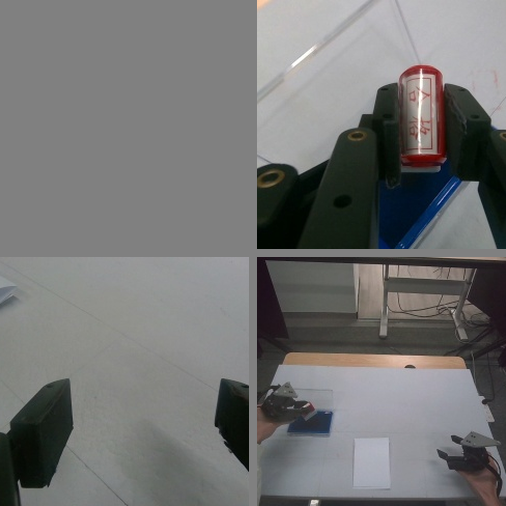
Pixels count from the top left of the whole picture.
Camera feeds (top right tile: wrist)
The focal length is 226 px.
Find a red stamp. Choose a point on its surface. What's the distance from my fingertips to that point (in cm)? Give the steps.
Where the fingertips would meet: pixel (415, 114), depth ≈ 10.8 cm
Red stamp: pixel (421, 116), depth ≈ 10.4 cm
Forward = object depth - fingertip depth = 10.4 - 10.8 = -0.4 cm
Right of the fingertips ≈ 0.3 cm
Down from the fingertips ≈ 0.1 cm
Total distance = √(forward² + right² + down²) = √((-0.4)² + 0.3² + 0.1²) = 0.5 cm
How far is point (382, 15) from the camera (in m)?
0.261
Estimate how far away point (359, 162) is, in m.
0.067
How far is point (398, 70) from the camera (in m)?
0.233
